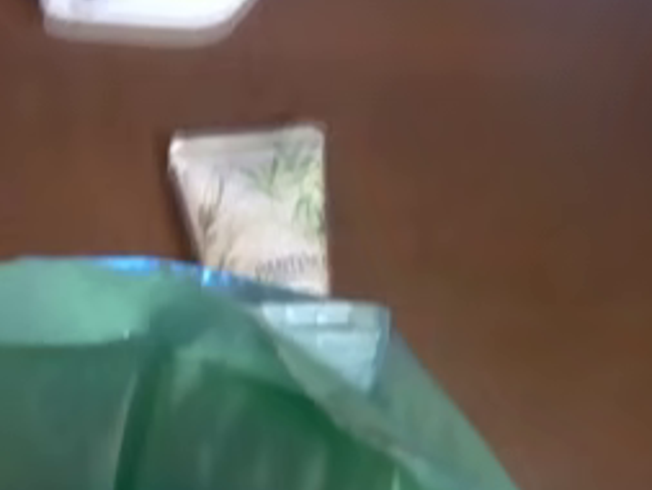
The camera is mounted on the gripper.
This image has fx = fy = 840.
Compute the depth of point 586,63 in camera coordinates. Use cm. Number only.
54.1
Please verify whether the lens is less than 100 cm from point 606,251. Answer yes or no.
Yes.
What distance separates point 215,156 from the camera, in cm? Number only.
39.8
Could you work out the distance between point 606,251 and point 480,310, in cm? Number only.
10.6
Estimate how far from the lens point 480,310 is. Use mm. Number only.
483
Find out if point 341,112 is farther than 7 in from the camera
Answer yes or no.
Yes.
